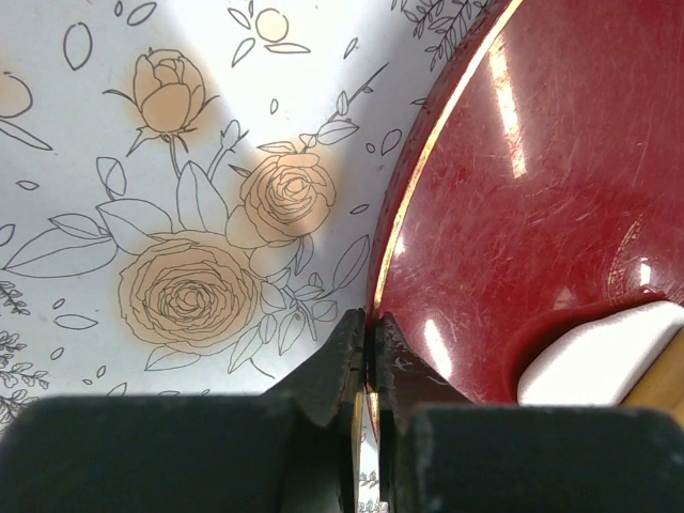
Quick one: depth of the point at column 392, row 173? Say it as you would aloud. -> Fourteen centimetres
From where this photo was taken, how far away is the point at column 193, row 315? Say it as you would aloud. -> Fourteen centimetres
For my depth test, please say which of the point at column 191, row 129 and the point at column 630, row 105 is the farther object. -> The point at column 630, row 105
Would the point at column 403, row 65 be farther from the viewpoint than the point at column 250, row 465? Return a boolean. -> True
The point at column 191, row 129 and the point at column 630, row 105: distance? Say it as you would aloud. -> Fourteen centimetres
